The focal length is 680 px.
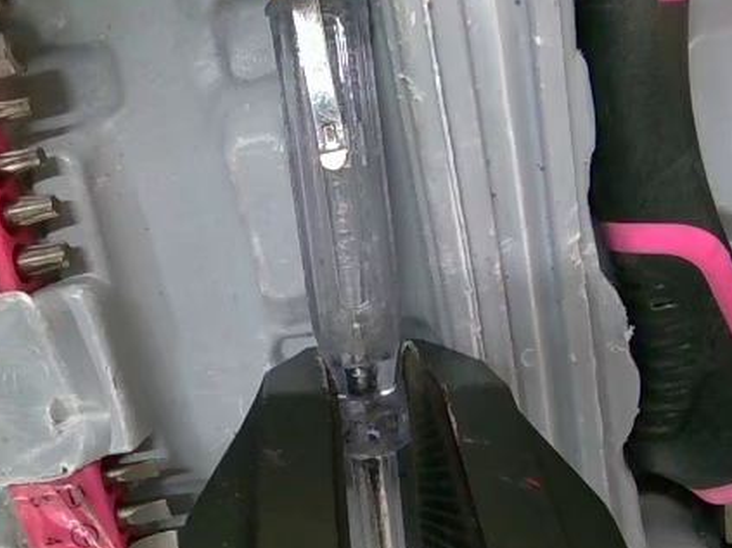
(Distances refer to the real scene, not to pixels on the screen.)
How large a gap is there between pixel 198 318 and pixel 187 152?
2.6cm

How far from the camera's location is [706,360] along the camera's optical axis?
9.7 cm

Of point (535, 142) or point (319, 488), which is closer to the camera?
point (319, 488)

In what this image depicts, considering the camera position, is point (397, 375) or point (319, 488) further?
point (397, 375)

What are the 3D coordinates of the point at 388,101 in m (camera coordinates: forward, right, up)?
(0.092, 0.003, 0.023)

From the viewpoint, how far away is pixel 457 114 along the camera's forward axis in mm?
90

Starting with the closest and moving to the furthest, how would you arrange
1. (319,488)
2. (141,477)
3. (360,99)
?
(319,488)
(360,99)
(141,477)

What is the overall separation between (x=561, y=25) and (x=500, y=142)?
0.053ft

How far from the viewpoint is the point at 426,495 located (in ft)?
0.29

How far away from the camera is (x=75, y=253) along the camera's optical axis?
0.10 metres

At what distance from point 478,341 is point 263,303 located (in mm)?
34

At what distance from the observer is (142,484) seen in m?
0.12

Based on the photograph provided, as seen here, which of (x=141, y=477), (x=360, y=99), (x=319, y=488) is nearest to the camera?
(x=319, y=488)

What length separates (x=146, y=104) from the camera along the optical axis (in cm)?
10.3

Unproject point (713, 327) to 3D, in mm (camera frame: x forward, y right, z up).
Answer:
(96, 47, -7)

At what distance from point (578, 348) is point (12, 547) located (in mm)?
104

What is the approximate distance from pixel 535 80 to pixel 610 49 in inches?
0.40

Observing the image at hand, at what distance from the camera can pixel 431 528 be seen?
0.271ft

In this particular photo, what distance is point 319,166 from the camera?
0.296ft

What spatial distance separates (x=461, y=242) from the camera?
94mm

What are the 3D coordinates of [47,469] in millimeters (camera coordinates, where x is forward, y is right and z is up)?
(107, -53, -32)

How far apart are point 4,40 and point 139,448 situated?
68mm
